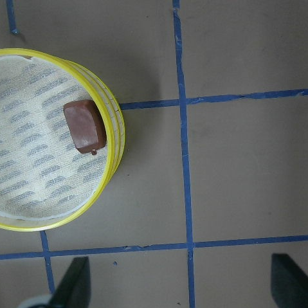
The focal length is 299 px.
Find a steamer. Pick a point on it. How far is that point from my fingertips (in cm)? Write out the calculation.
Where the fingertips would meet: pixel (178, 261), depth: about 16.0 cm
Steamer: pixel (113, 138), depth: about 36.5 cm
Ahead = object depth - fingertip depth = 36.5 - 16.0 = 20.5 cm
Right of the fingertips: about -6.3 cm
Down from the fingertips: about -7.7 cm
Total distance = sqrt(ahead^2 + right^2 + down^2) = sqrt(20.5^2 + (-6.3)^2 + (-7.7)^2) = 22.8 cm
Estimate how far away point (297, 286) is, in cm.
11.8
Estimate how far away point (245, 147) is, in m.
0.466
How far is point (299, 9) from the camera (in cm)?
42.4
